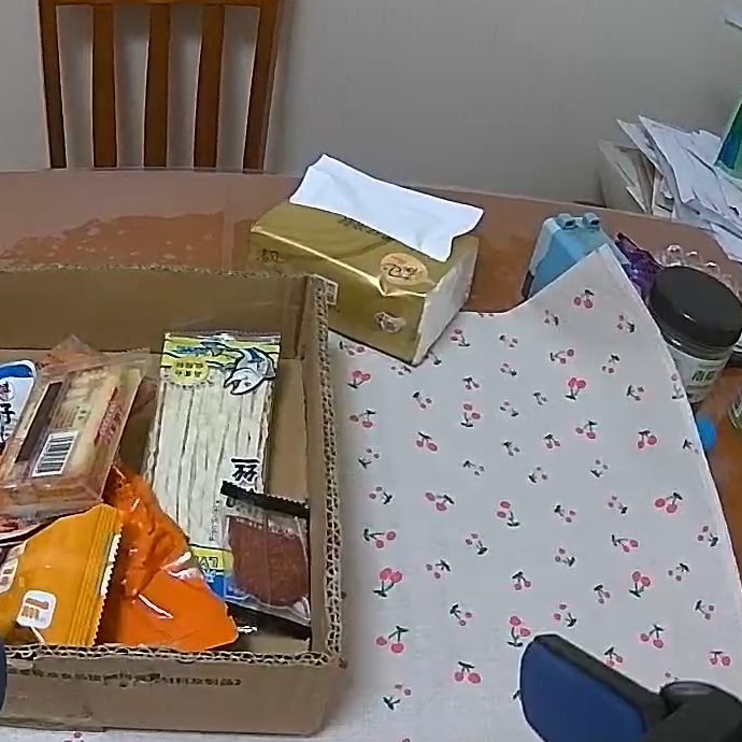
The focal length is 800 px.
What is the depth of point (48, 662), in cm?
29.0
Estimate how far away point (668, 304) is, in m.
0.475
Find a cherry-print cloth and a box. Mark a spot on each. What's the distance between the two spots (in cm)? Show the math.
Cherry-print cloth: at (523, 483), depth ≈ 46.5 cm
Box: at (398, 298), depth ≈ 49.2 cm
Offset in the image plane ≈ 13.6 cm
Depth offset = 49.2 - 46.5 = 2.7 cm
Total distance = √(offset in the image plane² + depth offset²) = √(13.6² + 2.7²) = 13.9 cm
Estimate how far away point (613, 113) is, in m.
1.270
